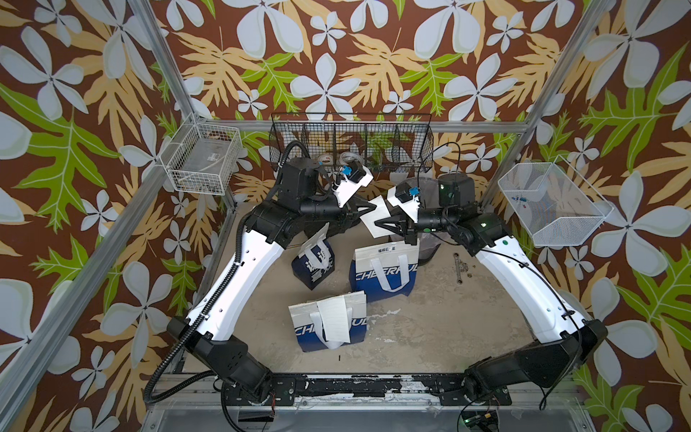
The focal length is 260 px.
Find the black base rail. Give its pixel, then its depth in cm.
(452, 389), 75.8 cm
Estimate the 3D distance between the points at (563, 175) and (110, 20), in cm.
127.2
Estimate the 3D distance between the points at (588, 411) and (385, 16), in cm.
121.8
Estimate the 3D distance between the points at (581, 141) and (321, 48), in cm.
79.2
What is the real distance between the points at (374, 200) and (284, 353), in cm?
56.8
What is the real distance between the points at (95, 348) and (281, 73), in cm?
86.2
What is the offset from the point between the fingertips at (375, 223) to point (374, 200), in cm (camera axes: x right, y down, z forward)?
-0.8, -4.9, -5.6
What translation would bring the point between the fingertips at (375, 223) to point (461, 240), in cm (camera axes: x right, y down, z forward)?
15.3, 3.8, -13.8
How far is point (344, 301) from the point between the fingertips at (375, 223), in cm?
21.4
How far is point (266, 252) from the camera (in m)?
0.445
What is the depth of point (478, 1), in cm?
69.8
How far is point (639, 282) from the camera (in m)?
0.591
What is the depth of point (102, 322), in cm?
58.8
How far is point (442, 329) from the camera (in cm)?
87.1
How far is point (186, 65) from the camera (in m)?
0.811
